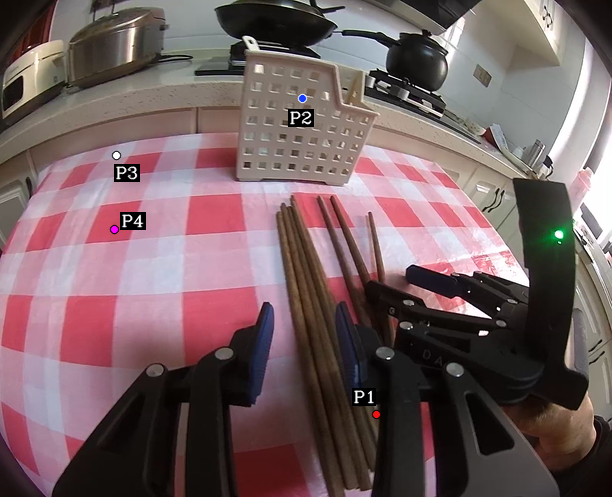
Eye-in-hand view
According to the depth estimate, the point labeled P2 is 19.3 centimeters from the camera.
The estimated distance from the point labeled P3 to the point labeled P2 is 29.1 centimeters.
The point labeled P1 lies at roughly 12.4 centimeters from the camera.
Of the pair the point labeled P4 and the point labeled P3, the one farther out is the point labeled P3.
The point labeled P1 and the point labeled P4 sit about 27.2 centimeters from each other.
